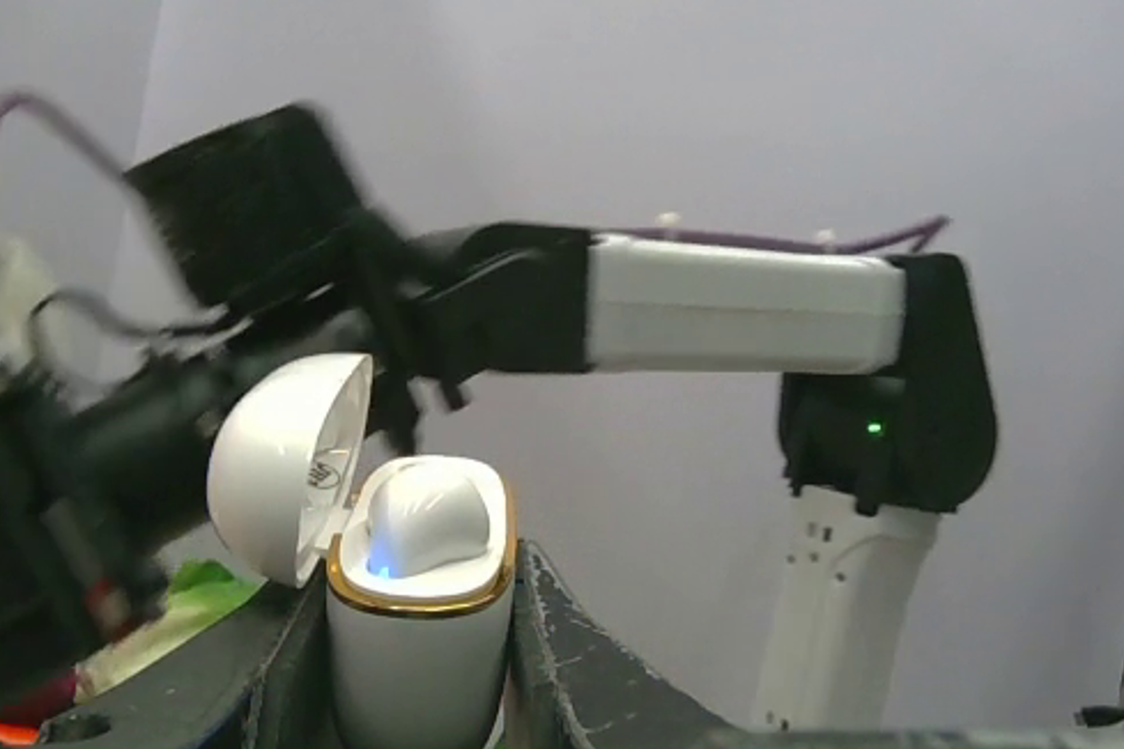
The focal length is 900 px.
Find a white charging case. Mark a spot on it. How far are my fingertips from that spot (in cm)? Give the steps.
Where the fingertips would meet: pixel (427, 566), depth ≈ 14.8 cm
White charging case: pixel (419, 642), depth ≈ 10.0 cm
Forward = object depth - fingertip depth = 10.0 - 14.8 = -4.8 cm
Right of the fingertips ≈ 0.2 cm
Down from the fingertips ≈ 0.1 cm
Distance = √(forward² + right² + down²) = √((-4.8)² + 0.2² + 0.1²) = 4.8 cm
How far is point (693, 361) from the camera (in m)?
0.380
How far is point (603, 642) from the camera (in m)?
0.101
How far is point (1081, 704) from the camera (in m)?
0.700
